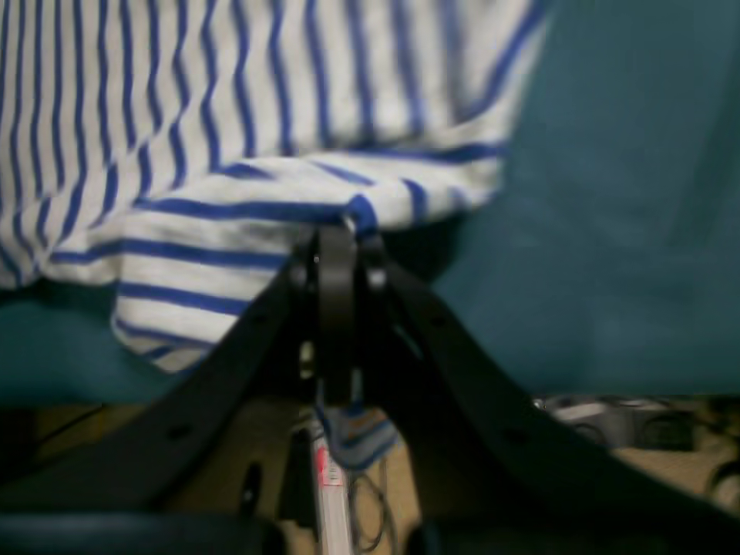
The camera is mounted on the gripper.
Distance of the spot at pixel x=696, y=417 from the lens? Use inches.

about 28.4 in

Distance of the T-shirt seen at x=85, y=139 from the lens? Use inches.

about 8.3 in

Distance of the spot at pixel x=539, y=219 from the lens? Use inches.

about 5.8 in

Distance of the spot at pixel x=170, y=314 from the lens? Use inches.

about 5.5 in

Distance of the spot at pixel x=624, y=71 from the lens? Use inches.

about 5.6 in

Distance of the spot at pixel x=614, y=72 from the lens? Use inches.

about 5.6 in

